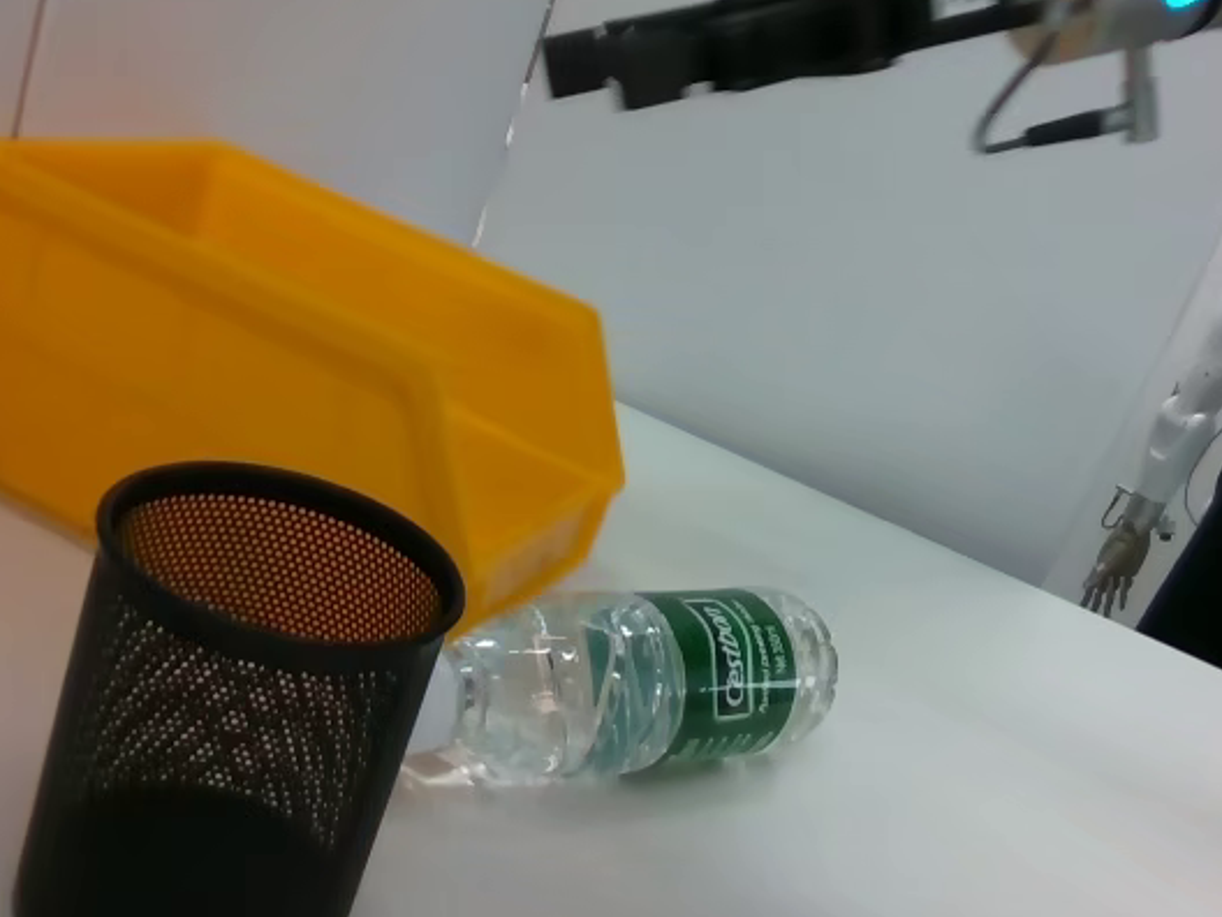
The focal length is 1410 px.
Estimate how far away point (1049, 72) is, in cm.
76.3
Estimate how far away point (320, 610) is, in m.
0.360
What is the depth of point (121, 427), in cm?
48.1
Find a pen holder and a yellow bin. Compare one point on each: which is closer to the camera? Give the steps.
Pen holder: at (225, 765), depth ≈ 30.1 cm
Yellow bin: at (290, 323), depth ≈ 43.9 cm
Compare the depths: 30.1 < 43.9
Closer to the camera: pen holder
